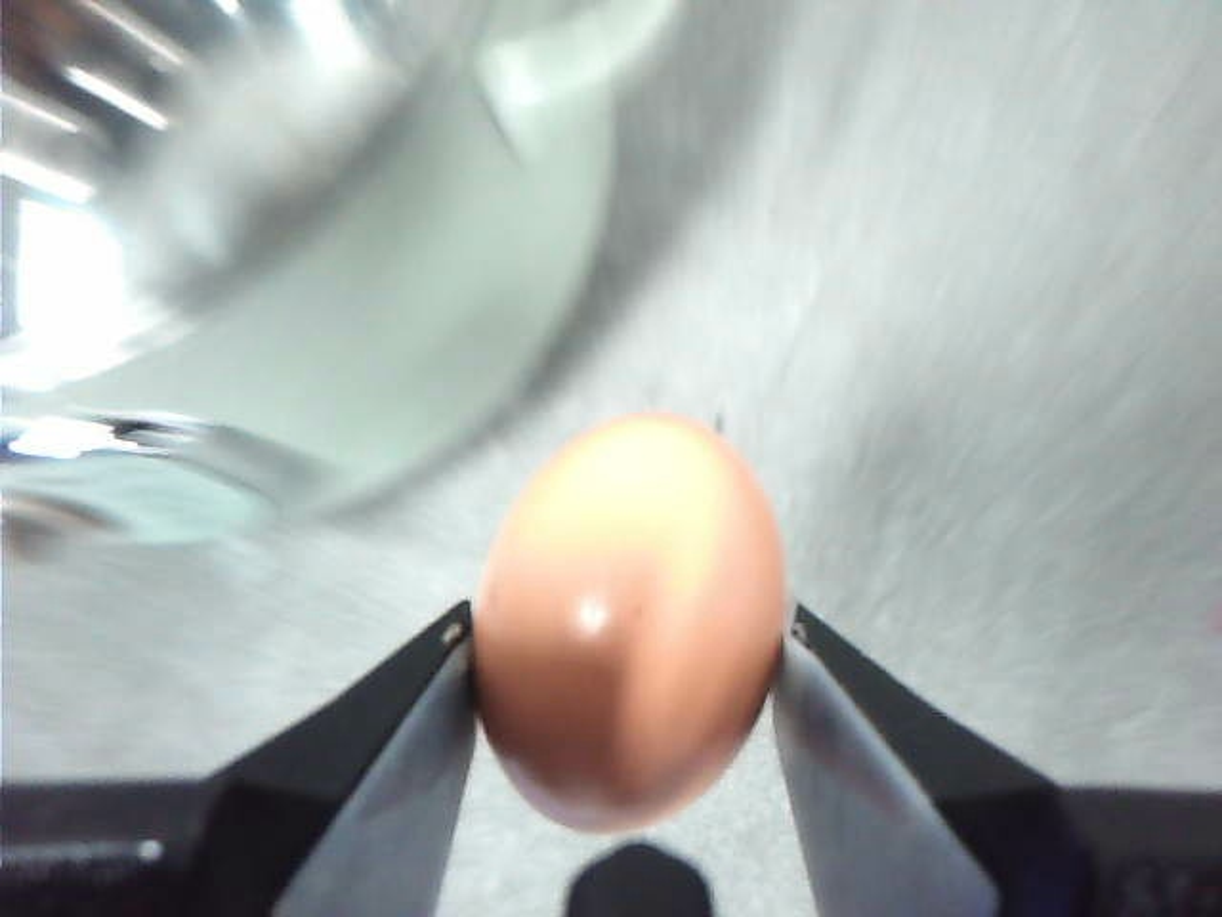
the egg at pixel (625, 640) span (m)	0.056
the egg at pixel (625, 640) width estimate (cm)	4.0
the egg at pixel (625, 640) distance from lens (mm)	100
